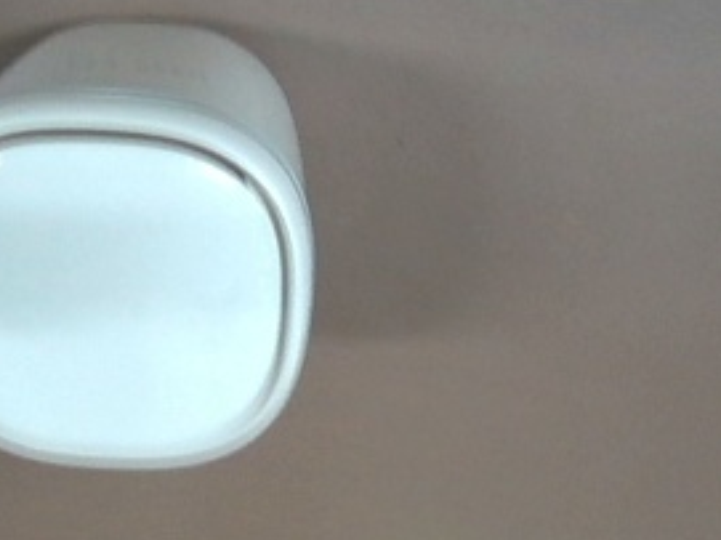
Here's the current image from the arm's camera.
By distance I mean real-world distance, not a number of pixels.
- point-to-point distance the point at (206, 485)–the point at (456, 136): 22 cm
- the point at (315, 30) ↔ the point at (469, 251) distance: 12 cm
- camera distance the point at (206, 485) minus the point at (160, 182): 23 cm
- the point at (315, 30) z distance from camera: 43 cm
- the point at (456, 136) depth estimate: 45 cm
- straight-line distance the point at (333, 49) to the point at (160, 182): 15 cm
